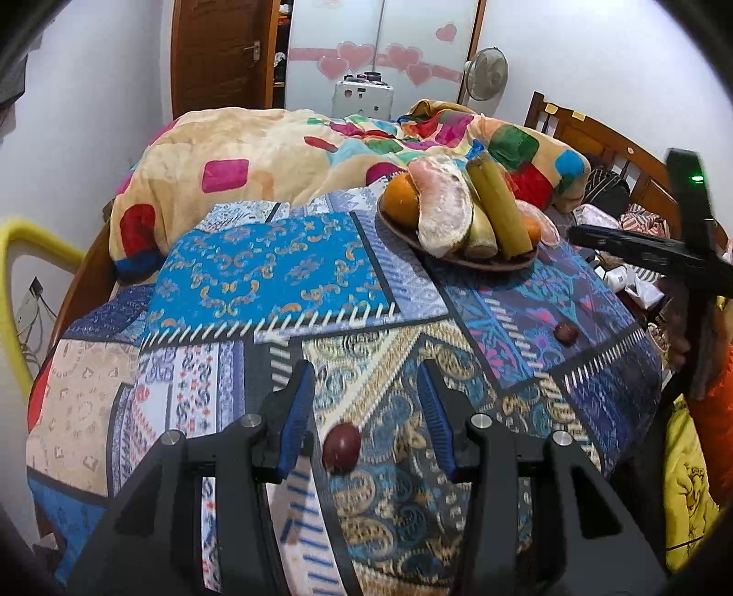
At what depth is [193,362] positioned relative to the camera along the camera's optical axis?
163mm

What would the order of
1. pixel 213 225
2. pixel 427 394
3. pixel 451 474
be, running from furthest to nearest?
pixel 213 225
pixel 427 394
pixel 451 474

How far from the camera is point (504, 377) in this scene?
17.9cm

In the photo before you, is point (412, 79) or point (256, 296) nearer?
point (256, 296)

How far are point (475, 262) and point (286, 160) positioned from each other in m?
0.416

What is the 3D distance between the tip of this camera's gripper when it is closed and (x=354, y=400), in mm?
43

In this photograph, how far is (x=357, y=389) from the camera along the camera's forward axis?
16.8 centimetres

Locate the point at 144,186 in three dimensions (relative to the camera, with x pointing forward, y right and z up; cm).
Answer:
(41.4, -46.0, 22.5)

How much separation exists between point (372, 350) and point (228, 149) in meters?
0.542

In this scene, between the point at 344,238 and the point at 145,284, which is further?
the point at 145,284

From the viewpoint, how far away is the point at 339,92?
136.8 cm

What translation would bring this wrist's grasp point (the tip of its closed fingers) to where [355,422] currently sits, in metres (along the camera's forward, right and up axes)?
(0.021, -0.007, -0.038)

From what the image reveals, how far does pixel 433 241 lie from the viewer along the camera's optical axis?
23.2 cm

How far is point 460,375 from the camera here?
179 mm

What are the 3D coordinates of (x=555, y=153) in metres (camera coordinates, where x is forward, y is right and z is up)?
(0.564, 0.506, 0.383)

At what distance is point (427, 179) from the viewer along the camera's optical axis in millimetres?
251

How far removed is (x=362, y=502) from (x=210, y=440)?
0.090 metres

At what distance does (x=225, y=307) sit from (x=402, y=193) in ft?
0.639

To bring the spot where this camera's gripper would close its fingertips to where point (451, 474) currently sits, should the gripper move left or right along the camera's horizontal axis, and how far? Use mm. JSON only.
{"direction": "right", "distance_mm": 24}

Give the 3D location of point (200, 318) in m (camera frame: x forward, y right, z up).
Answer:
(0.191, -0.130, -0.018)

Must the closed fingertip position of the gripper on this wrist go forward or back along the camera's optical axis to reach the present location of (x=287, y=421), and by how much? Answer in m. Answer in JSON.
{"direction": "back", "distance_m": 0.053}

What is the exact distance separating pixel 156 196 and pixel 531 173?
0.895 m

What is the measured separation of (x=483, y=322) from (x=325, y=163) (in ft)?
1.455

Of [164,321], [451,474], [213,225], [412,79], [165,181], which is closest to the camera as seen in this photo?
[451,474]

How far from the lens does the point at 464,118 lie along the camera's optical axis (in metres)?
0.787

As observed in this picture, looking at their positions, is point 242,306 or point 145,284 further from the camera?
point 145,284

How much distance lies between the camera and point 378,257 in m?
0.265
